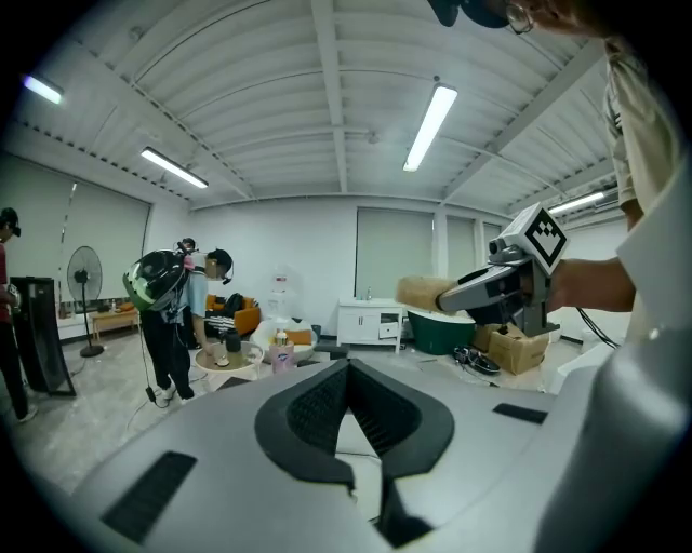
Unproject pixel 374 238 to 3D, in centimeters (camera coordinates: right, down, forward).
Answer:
(54.6, -79.5, 310.2)

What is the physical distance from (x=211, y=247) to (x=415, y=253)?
4.434m

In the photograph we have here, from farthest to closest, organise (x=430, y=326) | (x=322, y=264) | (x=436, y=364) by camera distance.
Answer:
(x=322, y=264) > (x=430, y=326) > (x=436, y=364)

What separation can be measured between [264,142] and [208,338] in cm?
324.7

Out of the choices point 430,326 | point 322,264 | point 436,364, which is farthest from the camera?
point 322,264

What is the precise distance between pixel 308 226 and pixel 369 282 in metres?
1.598

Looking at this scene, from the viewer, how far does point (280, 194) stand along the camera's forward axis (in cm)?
287.2

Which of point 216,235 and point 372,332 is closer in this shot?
point 372,332

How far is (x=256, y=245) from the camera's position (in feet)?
9.956

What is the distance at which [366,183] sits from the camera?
109.16 inches

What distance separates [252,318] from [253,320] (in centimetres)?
4.8

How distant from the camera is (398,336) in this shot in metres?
2.505

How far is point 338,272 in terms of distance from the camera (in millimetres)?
3022

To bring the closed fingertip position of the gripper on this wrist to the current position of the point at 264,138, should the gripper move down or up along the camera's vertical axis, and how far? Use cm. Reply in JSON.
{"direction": "up", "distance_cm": 190.5}

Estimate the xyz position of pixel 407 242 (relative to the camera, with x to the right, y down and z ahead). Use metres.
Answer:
(1.203, -0.725, 3.094)

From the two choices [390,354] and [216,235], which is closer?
[390,354]

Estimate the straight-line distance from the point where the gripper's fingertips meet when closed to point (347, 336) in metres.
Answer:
2.547

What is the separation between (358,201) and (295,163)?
1360 mm

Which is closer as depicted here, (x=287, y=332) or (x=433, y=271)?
(x=287, y=332)

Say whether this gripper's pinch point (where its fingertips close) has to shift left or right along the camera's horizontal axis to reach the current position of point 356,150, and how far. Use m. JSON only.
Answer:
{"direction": "right", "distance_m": 0.126}

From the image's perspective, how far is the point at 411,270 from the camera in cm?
308.4

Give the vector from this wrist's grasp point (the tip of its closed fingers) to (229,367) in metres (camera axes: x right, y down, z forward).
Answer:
(-0.911, 0.637, 0.898)

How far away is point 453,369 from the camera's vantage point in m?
1.830

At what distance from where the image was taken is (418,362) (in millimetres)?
2157

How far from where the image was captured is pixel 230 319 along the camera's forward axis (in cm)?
241.2

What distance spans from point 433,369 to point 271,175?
4052mm

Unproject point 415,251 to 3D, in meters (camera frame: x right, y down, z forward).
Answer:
(1.379, -0.554, 3.088)
